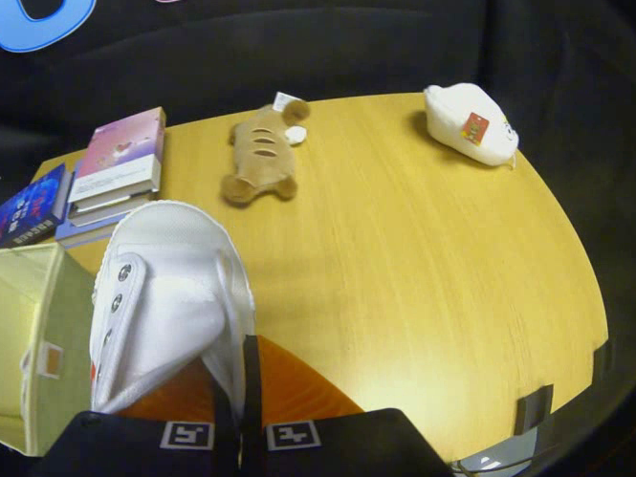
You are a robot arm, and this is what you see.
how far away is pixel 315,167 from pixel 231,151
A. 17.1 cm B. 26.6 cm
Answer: A
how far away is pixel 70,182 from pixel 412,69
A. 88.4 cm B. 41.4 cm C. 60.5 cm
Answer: A
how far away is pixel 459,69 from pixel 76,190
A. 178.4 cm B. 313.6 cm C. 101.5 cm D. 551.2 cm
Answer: C
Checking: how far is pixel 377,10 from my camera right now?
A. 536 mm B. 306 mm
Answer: A
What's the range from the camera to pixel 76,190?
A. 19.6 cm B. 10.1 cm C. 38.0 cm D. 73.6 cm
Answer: C
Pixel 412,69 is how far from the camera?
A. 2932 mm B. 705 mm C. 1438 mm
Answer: B
